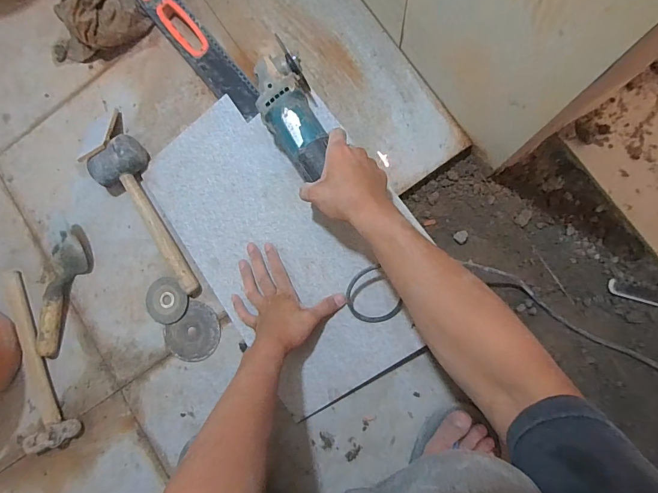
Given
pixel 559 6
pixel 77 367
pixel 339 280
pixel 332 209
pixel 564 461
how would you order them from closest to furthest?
1. pixel 564 461
2. pixel 559 6
3. pixel 332 209
4. pixel 339 280
5. pixel 77 367

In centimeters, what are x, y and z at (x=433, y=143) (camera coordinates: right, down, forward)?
(16.3, -16.0, 60.2)

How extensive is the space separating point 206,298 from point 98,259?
219 millimetres

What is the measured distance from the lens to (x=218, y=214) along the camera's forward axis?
0.61m

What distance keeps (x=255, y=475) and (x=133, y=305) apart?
16.38 inches

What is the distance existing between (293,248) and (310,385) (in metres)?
0.22

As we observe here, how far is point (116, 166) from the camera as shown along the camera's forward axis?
0.60 metres

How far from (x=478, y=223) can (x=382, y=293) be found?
0.673 ft

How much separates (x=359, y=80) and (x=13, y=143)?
0.66 metres

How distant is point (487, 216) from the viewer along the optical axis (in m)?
0.61

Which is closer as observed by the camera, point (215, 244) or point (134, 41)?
point (215, 244)

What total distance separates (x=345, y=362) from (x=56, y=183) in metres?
0.61

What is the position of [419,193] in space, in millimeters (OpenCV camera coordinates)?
(148, -86, 622)

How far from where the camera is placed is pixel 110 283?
0.64 meters

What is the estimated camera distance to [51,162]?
2.215 ft

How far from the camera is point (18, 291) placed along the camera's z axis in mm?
655

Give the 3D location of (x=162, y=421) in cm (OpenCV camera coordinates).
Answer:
(-28.2, 29.6, 60.5)

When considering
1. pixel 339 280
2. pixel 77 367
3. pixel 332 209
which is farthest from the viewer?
pixel 77 367

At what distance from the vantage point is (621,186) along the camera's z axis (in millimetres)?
569

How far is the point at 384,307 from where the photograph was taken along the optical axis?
21.50 inches

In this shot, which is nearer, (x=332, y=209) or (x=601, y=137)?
(x=332, y=209)

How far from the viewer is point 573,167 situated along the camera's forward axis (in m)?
0.61

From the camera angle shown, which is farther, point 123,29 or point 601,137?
point 123,29
